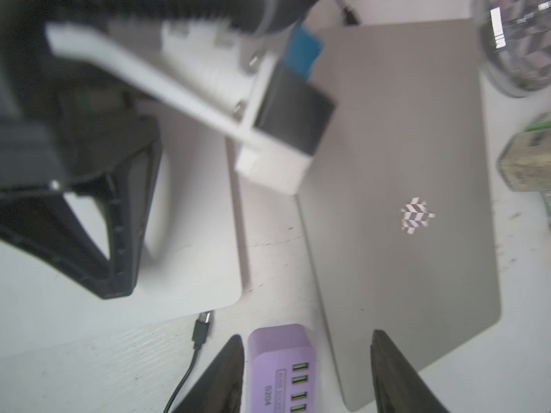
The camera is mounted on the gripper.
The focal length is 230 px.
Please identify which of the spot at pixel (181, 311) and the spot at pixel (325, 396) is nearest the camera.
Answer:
spot at pixel (181, 311)
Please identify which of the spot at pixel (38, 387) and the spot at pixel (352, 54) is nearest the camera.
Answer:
spot at pixel (38, 387)
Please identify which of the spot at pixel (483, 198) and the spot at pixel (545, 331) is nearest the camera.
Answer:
spot at pixel (483, 198)
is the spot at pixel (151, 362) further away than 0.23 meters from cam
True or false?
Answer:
false
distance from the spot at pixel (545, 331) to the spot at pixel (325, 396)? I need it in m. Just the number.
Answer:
0.374
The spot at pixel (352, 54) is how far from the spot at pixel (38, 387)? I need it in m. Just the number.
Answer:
0.315
